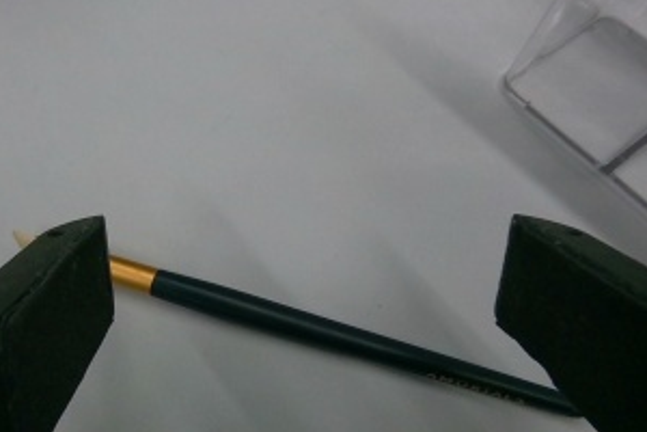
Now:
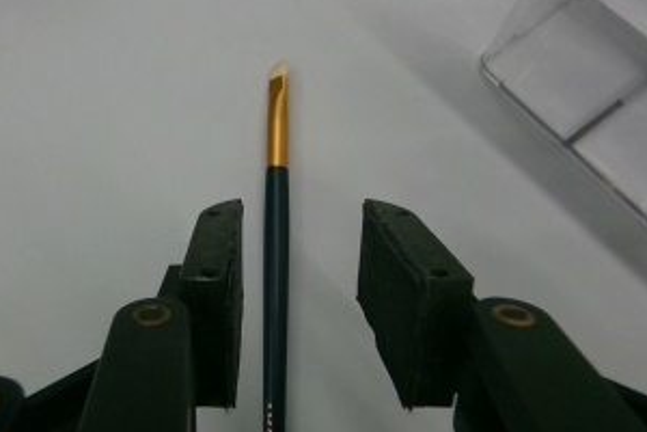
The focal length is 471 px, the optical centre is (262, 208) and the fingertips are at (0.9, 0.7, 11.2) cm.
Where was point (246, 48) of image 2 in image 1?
[247, 64]
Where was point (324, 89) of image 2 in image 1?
[331, 107]
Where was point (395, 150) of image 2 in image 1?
[410, 171]
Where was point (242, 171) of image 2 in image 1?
[234, 193]
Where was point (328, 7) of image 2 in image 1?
[337, 24]
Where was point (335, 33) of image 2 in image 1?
[344, 50]
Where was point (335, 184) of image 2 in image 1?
[340, 208]
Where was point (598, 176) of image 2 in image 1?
[645, 206]
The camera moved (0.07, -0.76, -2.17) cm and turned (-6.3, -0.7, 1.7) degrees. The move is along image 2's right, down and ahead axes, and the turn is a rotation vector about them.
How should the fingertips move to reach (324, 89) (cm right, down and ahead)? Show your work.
Same point in image 1: (331, 107)
Lens distortion: small
Without the rotation = (331, 107) rotated by (6.3, 0.7, -1.7) degrees = (335, 49)
Parallax in y = 49 − 89 = -40 px
Pixels from centre = 49 − 208 = -159 px
Depth = (focal length × move down − pixels from centre × move ahead) ÷ parallax = (471 × (-0.76) − (-159) × (-2.17)) ÷ (-40) = (-357.96 − 345.03) ÷ (-40) = -702.99 ÷ (-40) = 17.6 cm
Right of the camera = (x − centre x) × depth ÷ focal length = (324 − 262) × 17.6 ÷ 471 = 2.3 cm
Down from the camera = (y − centre y) × depth ÷ focal length = (89 − 208) × 17.6 ÷ 471 = -4.4 cm
Offset = (right, down, depth) − fingertips = (2.3, -4.4, 17.6) − (0.9, 0.7, 11.2) = (1.4, -5.1, 6.4) cm
If I closed now, would that point be between the fingertips? no
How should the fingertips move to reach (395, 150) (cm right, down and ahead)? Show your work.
Same point in image 1: (410, 171)
Lens distortion: small
Without the rotation = (410, 171) rotated by (6.3, 0.7, -1.7) degrees = (417, 113)
Parallax in y = 113 − 150 = -37 px
Pixels from centre = 113 − 208 = -95 px
Depth = (focal length × move down − pixels from centre × move ahead) ÷ parallax = (471 × (-0.76) − (-95) × (-2.17)) ÷ (-37) = (-357.96 − 206.15) ÷ (-37) = -564.11 ÷ (-37) = 15.2 cm
Right of the camera = (x − centre x) × depth ÷ focal length = (395 − 262) × 15.2 ÷ 471 = 4.3 cm
Down from the camera = (y − centre y) × depth ÷ focal length = (150 − 208) × 15.2 ÷ 471 = -1.9 cm
Offset = (right, down, depth) − fingertips = (4.3, -1.9, 15.2) − (0.9, 0.7, 11.2) = (3.4, -2.6, 4.0) cm
If I closed now, would that point be between the fingertips? no
